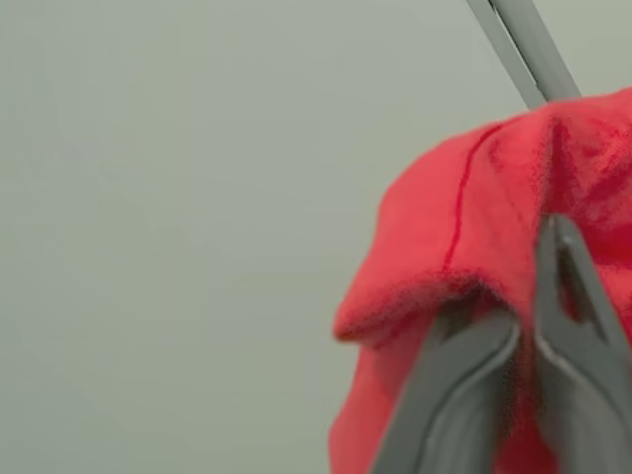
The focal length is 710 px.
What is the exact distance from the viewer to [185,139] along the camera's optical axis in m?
0.54

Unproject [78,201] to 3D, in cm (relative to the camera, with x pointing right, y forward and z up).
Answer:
(-14.9, 50.5, 2.4)

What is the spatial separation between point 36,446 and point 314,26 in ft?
1.19

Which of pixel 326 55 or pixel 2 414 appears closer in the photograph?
pixel 2 414

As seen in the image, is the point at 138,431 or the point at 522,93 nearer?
the point at 138,431

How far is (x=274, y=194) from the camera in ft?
1.87

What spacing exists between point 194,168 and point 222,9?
12.4 centimetres

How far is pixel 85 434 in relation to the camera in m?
0.51

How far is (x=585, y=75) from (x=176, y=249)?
0.49 metres

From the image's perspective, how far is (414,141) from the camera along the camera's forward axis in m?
0.63

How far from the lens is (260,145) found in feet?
1.86

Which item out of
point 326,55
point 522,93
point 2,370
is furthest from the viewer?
point 522,93

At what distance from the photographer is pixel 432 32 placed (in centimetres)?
64.6

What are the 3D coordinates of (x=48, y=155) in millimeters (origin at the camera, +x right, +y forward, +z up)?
(-166, 498, 53)

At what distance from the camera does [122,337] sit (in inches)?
20.40

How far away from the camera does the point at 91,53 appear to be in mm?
510

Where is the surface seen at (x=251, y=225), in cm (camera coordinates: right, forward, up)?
(-4.5, 56.2, 0.9)

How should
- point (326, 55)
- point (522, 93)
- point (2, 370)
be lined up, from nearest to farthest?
point (2, 370)
point (326, 55)
point (522, 93)

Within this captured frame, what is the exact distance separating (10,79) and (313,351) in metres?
0.28

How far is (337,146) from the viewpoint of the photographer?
598mm

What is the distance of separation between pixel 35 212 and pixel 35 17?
124 mm

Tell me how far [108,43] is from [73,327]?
190mm
